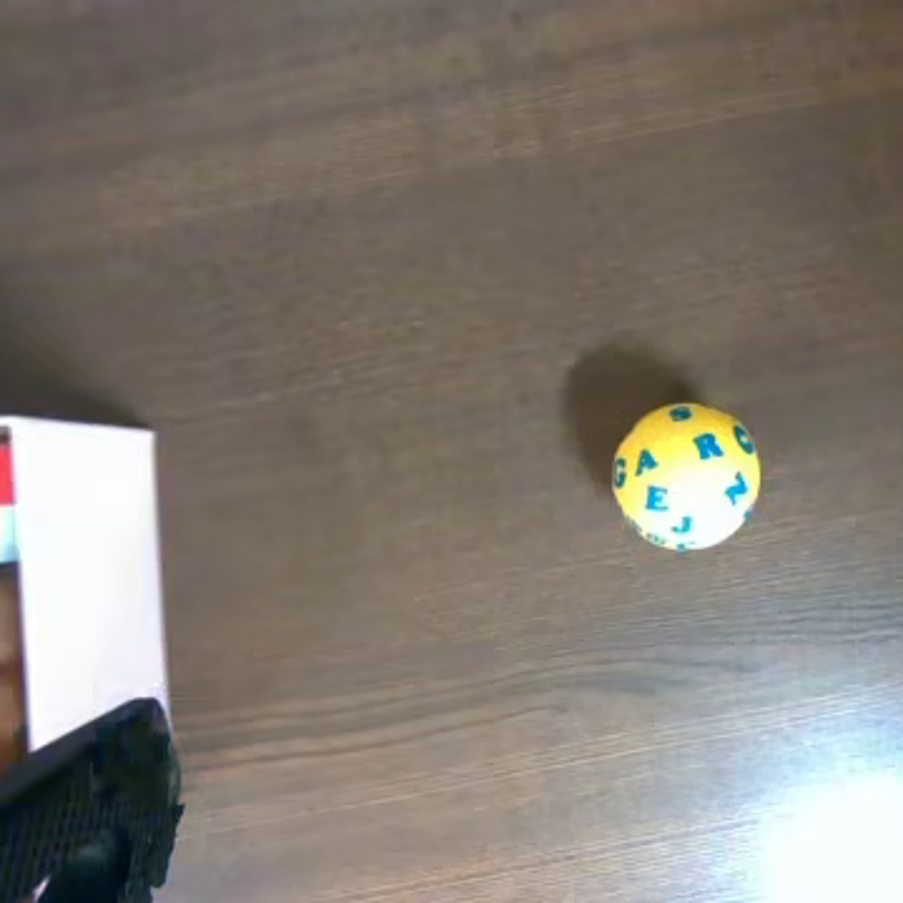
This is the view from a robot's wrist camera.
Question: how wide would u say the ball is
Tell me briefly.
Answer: roughly 6.3 centimetres

